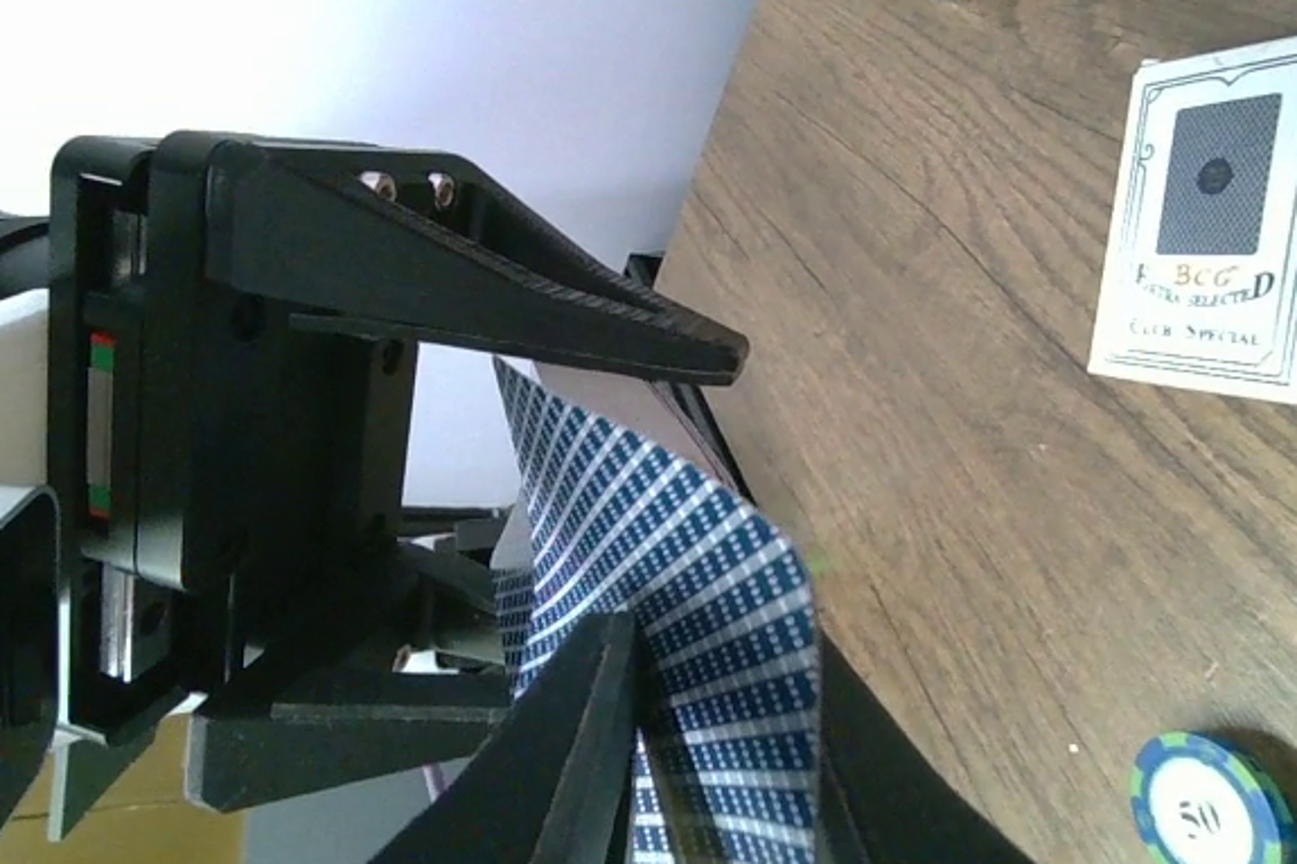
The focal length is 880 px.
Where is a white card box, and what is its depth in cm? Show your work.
Pixel: (1259, 150)
Opposite edges: (1224, 394), (1278, 42)
Apparent size = sqrt((1278 - 1224)**2 + (394 - 42)**2) = 356 px
Actual size ~ 8.8 cm
Distance from the camera = focal length * actual size / apparent size = 880 * 8.8 / 356 = 21.8 cm
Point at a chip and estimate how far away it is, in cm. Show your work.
Pixel: (1214, 817)
Opposite edges: (1133, 808), (1289, 808)
Apparent size = 1289 - 1133 = 156 px
Actual size ~ 3.7 cm
Distance from the camera = focal length * actual size / apparent size = 880 * 3.7 / 156 = 20.9 cm
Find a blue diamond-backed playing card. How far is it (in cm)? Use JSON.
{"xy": [637, 533], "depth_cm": 9.5}
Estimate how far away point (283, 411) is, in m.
0.151
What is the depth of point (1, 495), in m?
0.107
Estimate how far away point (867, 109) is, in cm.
41.1
